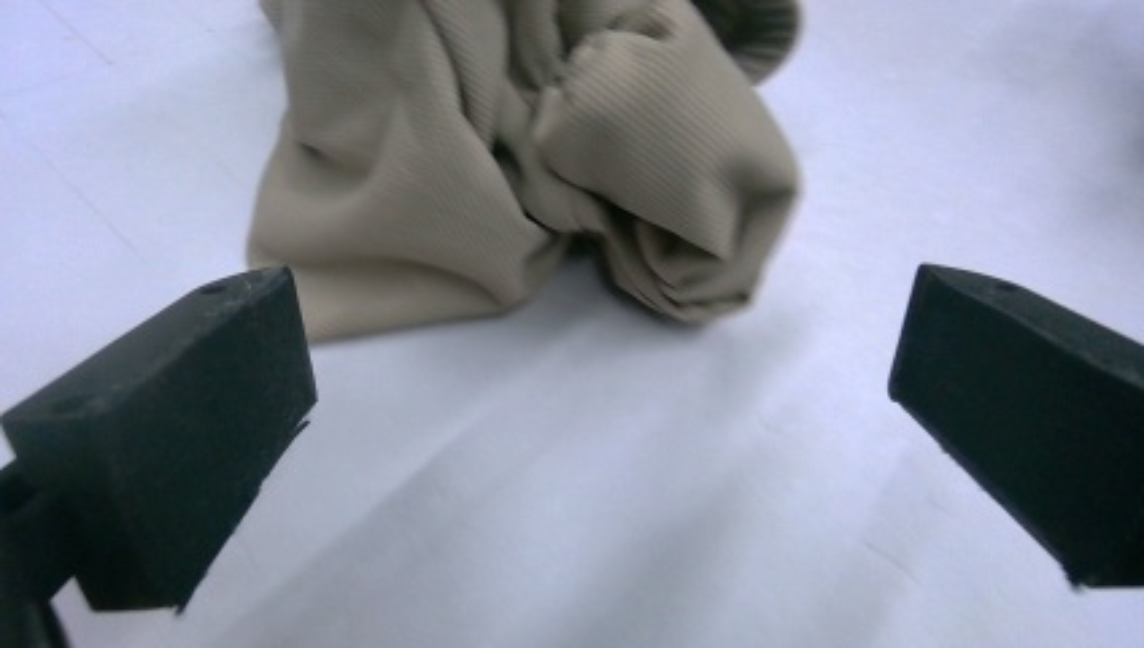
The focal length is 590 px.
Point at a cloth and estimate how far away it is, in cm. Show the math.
Pixel: (505, 128)
Edge pixels: (268, 170), (794, 170)
Span in pixels = 794 - 268 = 526 px
Actual span ≈ 11.8 cm
Depth = focal length · actual span / span in pixels = 590 · 11.8 / 526 = 13.2 cm
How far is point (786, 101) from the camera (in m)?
0.208
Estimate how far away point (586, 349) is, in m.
0.139
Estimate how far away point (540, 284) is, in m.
0.146
